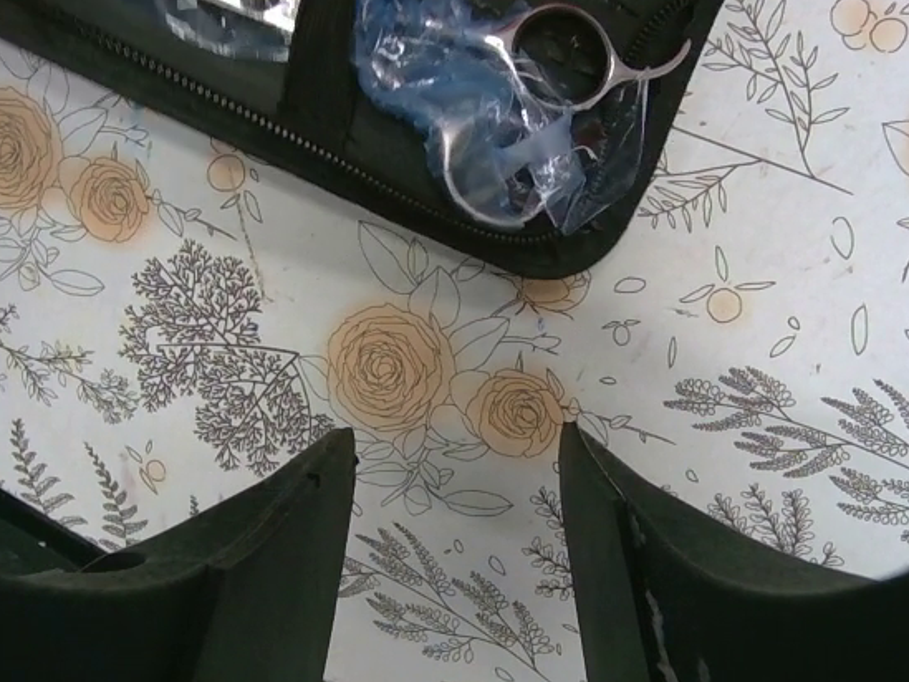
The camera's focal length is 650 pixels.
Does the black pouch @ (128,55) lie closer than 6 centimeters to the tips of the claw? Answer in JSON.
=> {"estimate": false}
